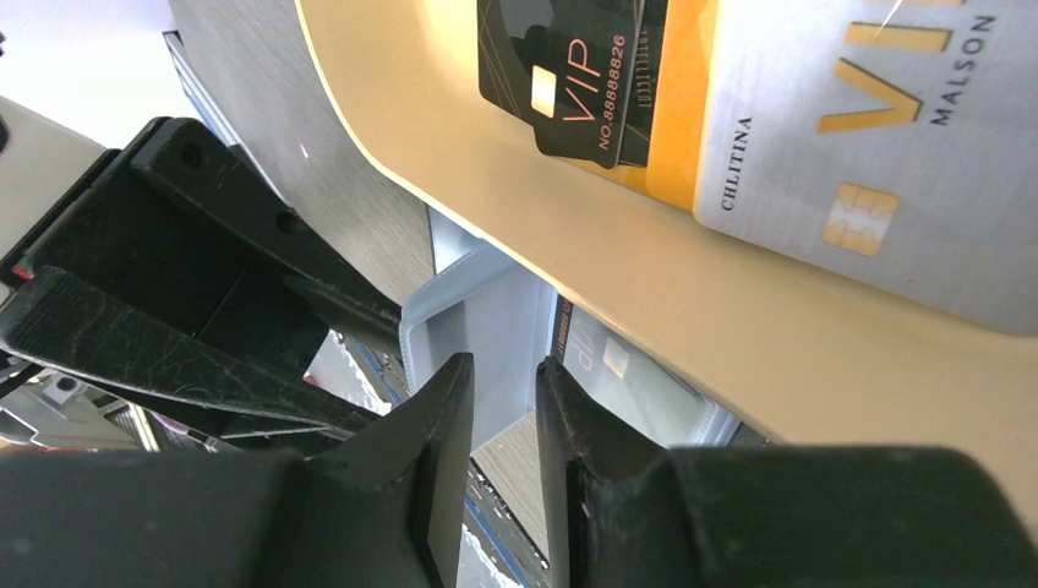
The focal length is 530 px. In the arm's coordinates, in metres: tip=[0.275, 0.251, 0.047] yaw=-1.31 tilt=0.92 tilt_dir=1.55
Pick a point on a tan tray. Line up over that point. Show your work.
Tan tray: at (837, 364)
Going straight down, the gripper lands at: (567, 328)
Error right in the image ≈ 0.072 m
Error up in the image ≈ 0.049 m (measured in the arm's xy plane; from this camera angle, the point appears below the landing spot)
Image right, in the arm's axes = (cos(yaw), sin(yaw)) = (cos(-1.31), sin(-1.31)) = (0.258, -0.966)
Image up, in the arm's axes = (-sin(yaw), cos(yaw)) = (0.966, 0.258)
Move = error right × image right + error up × image up = 0.072 × (0.258, -0.966) + 0.049 × (0.966, 0.258) = (0.066, -0.057) m
New position = tip + move = (0.275, 0.251) + (0.066, -0.057) = (0.341, 0.194) m
Distance to move = √(0.066² + (-0.057)²) = 0.087 m
Lined up before the move (within 0.02 m)? 0.087 ≥ 0.02, so no
